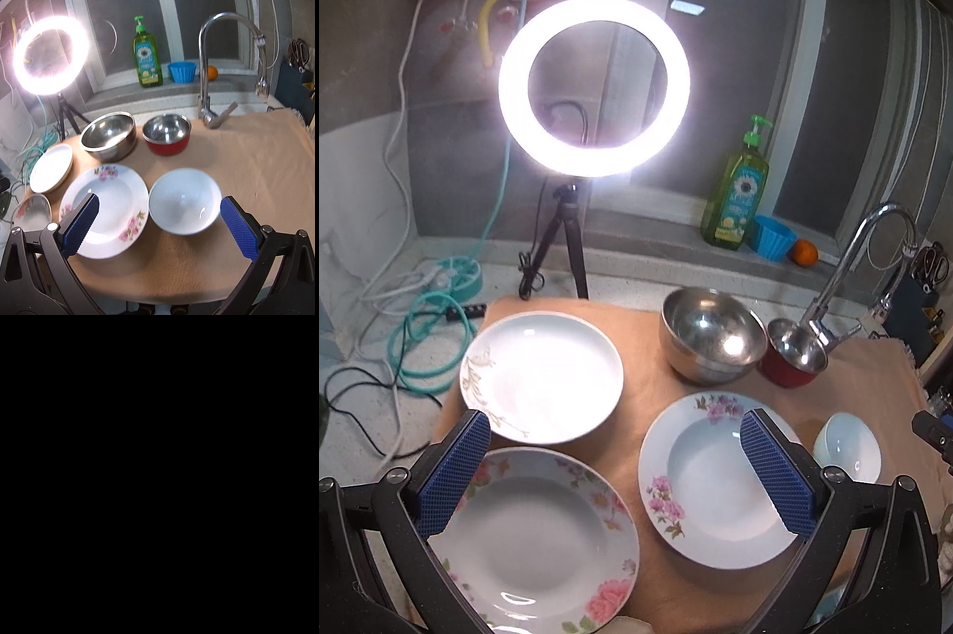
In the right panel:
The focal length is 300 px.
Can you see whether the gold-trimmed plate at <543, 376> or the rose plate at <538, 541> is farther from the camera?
The gold-trimmed plate is further.
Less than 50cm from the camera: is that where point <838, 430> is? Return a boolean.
true
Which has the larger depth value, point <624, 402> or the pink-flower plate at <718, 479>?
Point <624, 402> lies farther out.
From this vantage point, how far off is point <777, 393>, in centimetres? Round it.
Approximately 37cm.
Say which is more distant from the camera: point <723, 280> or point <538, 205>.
It would be point <723, 280>.
